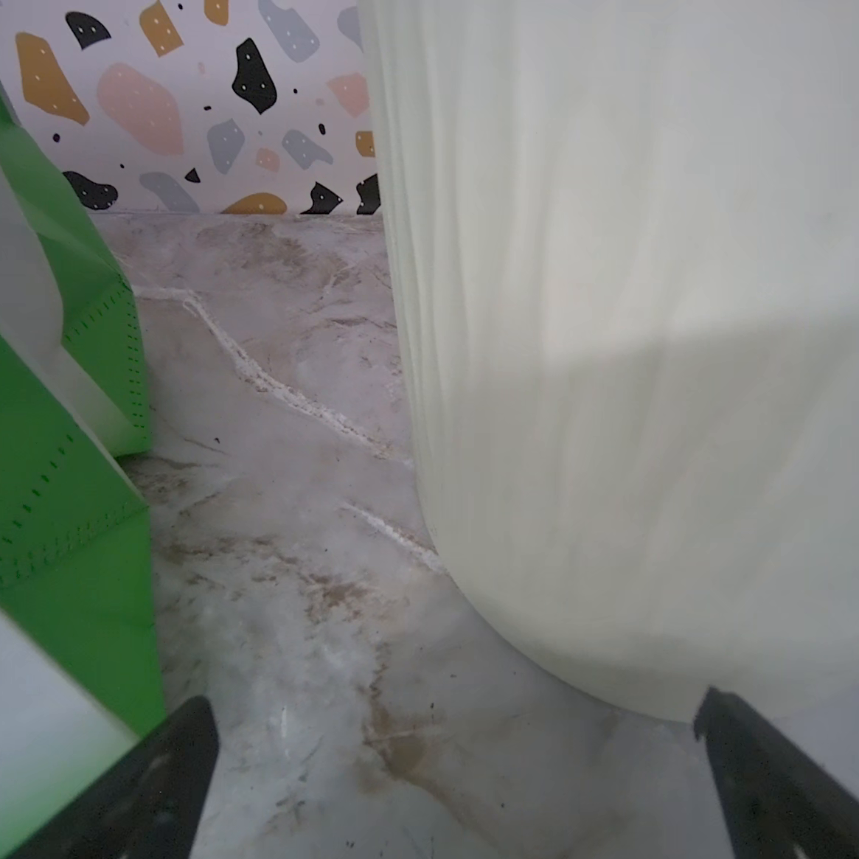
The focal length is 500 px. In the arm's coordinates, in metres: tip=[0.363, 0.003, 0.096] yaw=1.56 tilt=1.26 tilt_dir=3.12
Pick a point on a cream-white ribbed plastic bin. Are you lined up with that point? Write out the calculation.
Cream-white ribbed plastic bin: at (762, 307)
Where the gripper would land, going straight down: (453, 817)
Offset right in the image ≈ 0.033 m
Offset up in the image ≈ 0.022 m
Image right, in the arm's axes = (cos(yaw), sin(yaw)) = (cos(1.56), sin(1.56)) = (0.011, 1.000)
Image up, in the arm's axes = (-sin(yaw), cos(yaw)) = (-1.000, 0.011)
Move = offset right * image right + offset up * image up = 0.033 * (0.011, 1.000) + 0.022 * (-1.000, 0.011) = (-0.022, 0.033) m
New position = tip + move = (0.363, 0.003) + (-0.022, 0.033) = (0.341, 0.036) m
Distance to move = sqrt((-0.022)^2 + 0.033^2) = 0.040 m
Lined up (within 0.02 m)? 0.040 >= 0.02, so no
